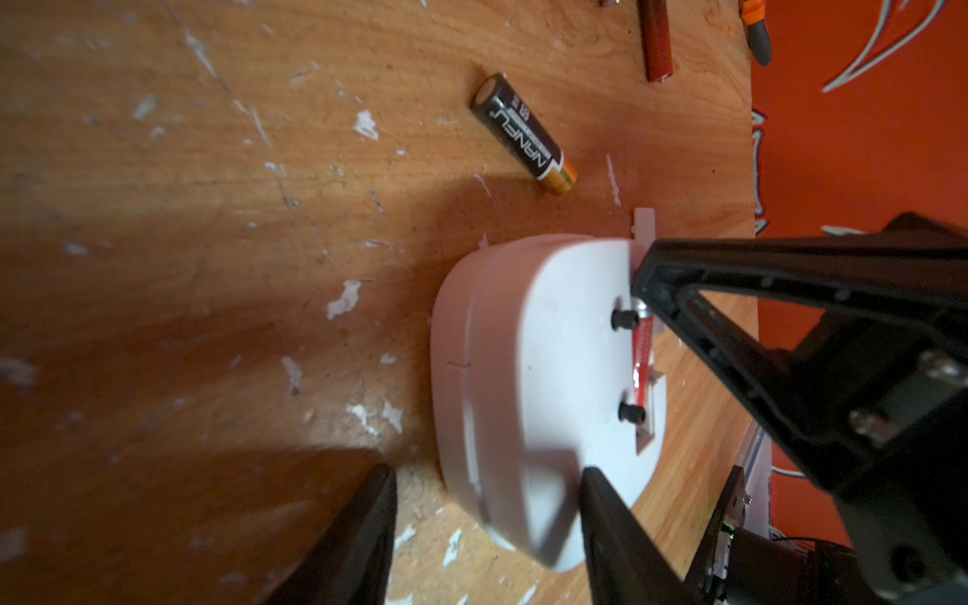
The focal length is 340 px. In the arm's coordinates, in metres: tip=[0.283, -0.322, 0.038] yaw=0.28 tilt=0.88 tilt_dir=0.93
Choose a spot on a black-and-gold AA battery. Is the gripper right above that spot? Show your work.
Black-and-gold AA battery: pixel (499, 108)
Where the gripper would land: (490, 484)
Error right in the image ~ 0.013 m
Error up in the image ~ 0.107 m
Image right, in the arm's axes = (cos(yaw), sin(yaw)) = (cos(0.28), sin(0.28)) = (0.961, 0.276)
Image up, in the arm's axes = (-sin(yaw), cos(yaw)) = (-0.276, 0.961)
Move = error right * image right + error up * image up = 0.013 * (0.961, 0.276) + 0.107 * (-0.276, 0.961) = (-0.017, 0.106) m
Goal = tip + move = (0.283, -0.322) + (-0.017, 0.106) = (0.266, -0.216) m
Length of the move = sqrt((-0.017)**2 + 0.106**2) = 0.107 m
Lined up (within 0.02 m)? 0.107 >= 0.02, so no
